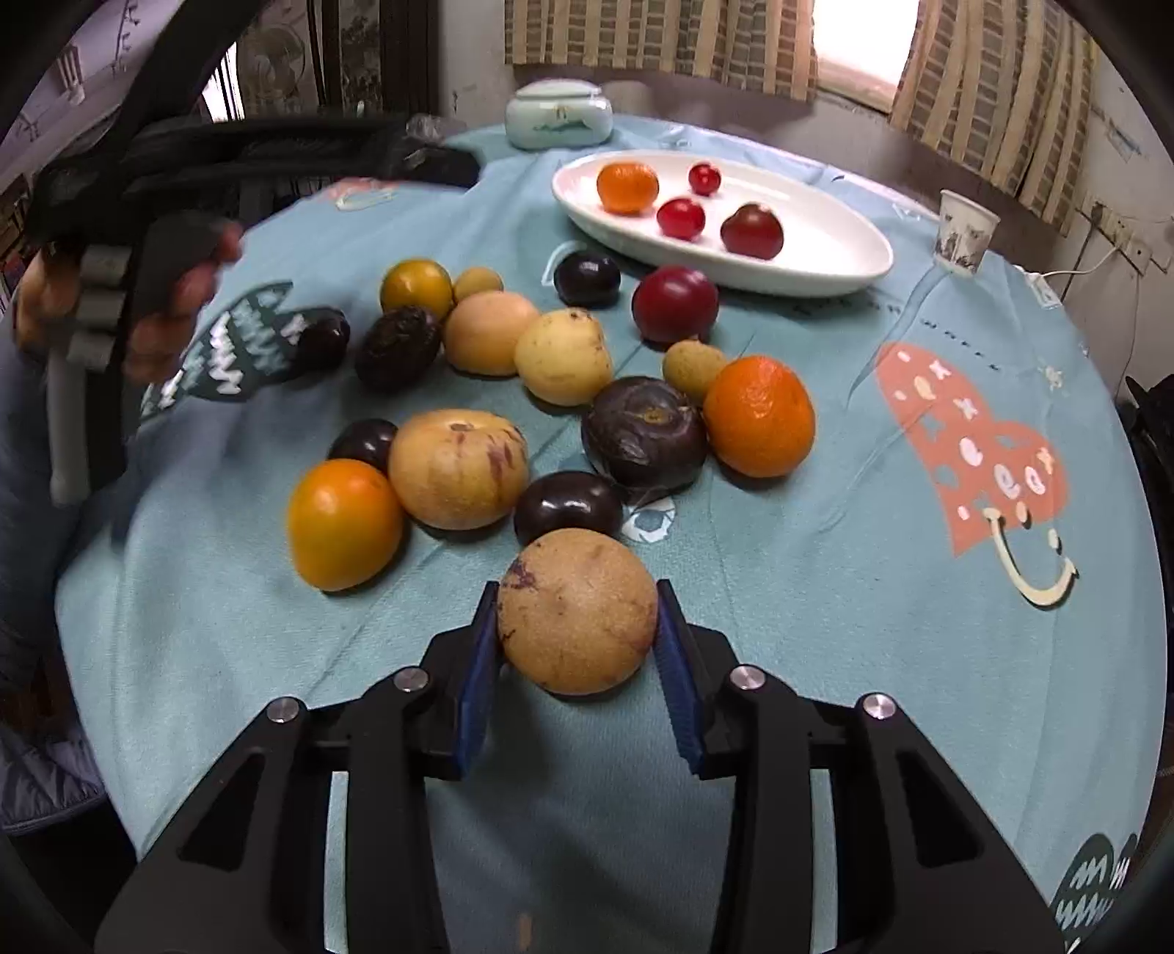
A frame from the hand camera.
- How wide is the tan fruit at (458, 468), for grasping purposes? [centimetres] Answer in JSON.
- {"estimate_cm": 4.3}
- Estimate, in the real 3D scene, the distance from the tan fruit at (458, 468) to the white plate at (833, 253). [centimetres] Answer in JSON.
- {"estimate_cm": 32.3}
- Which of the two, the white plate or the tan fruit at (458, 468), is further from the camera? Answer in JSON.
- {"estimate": "white plate"}
